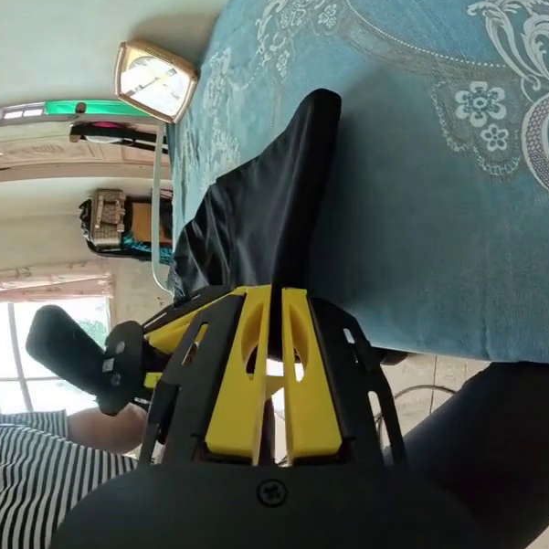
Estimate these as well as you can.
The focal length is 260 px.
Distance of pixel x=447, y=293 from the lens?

around 179 millimeters

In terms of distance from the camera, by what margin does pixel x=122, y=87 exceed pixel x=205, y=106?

around 164 millimeters

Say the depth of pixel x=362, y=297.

around 260 millimeters

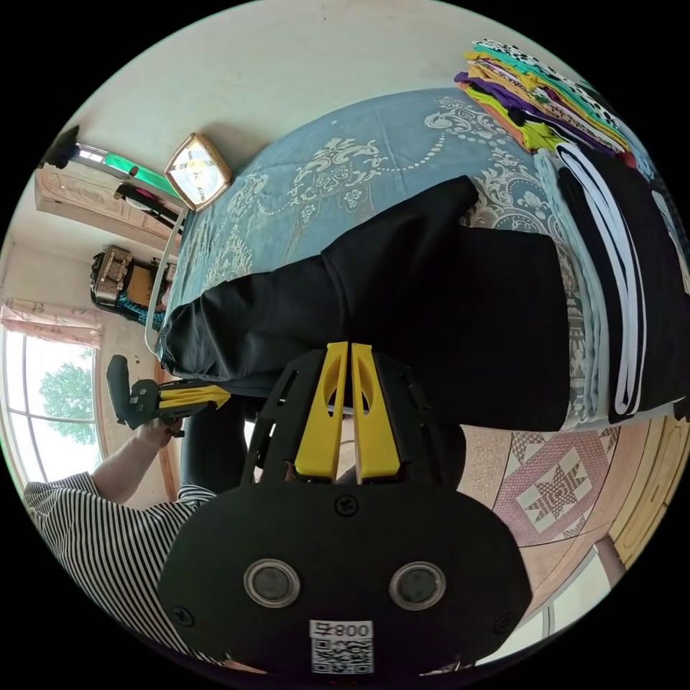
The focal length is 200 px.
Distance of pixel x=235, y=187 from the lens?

around 724 millimeters

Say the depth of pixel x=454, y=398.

around 272 millimeters

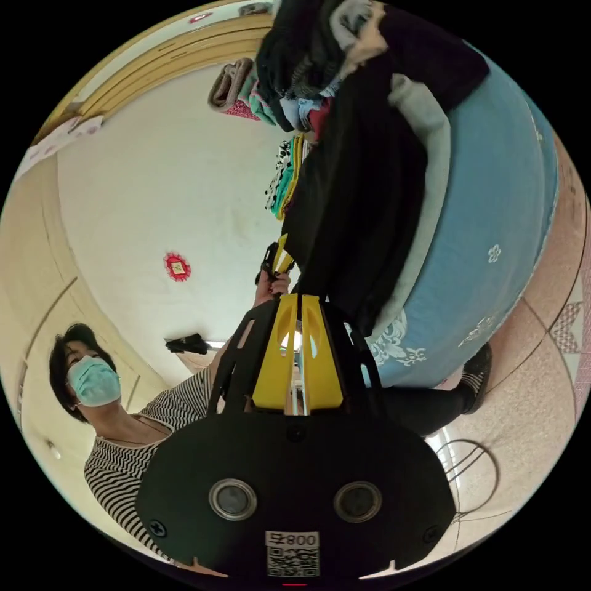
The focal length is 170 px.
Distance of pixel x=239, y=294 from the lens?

around 1609 millimeters

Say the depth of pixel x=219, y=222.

around 1138 millimeters

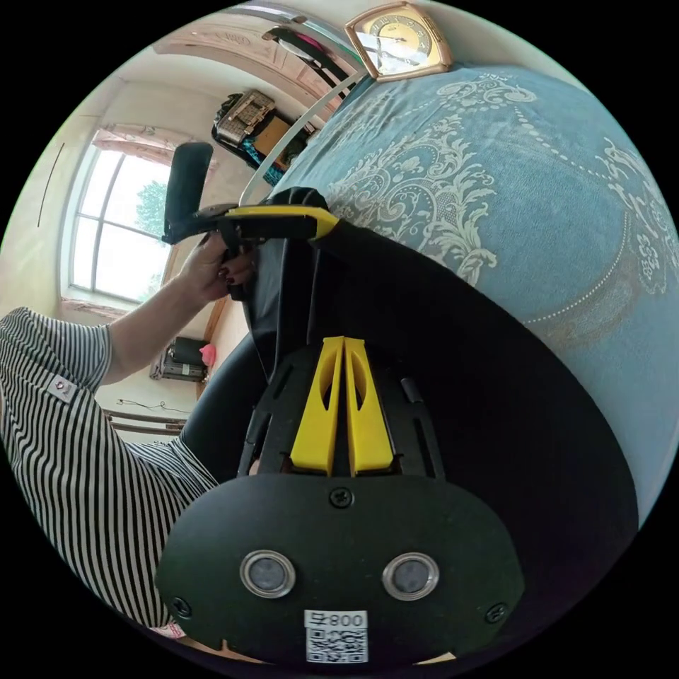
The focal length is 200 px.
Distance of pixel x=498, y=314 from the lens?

around 147 millimeters

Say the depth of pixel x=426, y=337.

around 177 millimeters

